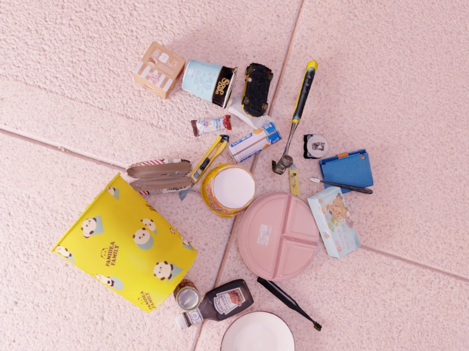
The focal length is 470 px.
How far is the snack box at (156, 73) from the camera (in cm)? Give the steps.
Endpoints: (170, 51), (148, 88)
Actual size ≈ 10.8 cm
Size in pixels = √((170 − 148)² + (88 − 51)²) = 43 px
Depth = focal length × actual size / size in pixels = 470 × 10.8 / 43 = 118.0 cm
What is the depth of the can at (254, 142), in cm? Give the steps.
Endpoints: (231, 155), (277, 129)
Actual size ≈ 13.3 cm
Size in pixels = √((277 − 231)² + (155 − 129)²) = 53 px
Depth = focal length × actual size / size in pixels = 470 × 13.3 / 53 = 117.9 cm
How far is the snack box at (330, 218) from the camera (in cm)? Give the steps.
Endpoints: (322, 190), (346, 254)
Actual size ≈ 17.8 cm
Size in pixels = √((346 − 322)² + (254 − 190)²) = 68 px
Depth = focal length × actual size / size in pixels = 470 × 17.8 / 68 = 123.0 cm
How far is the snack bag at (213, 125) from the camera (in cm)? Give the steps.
Endpoints: (192, 128), (230, 122)
Actual size ≈ 9.8 cm
Size in pixels = √((230 − 192)² + (128 − 122)²) = 38 px
Depth = focal length × actual size / size in pixels = 470 × 9.8 / 38 = 121.2 cm
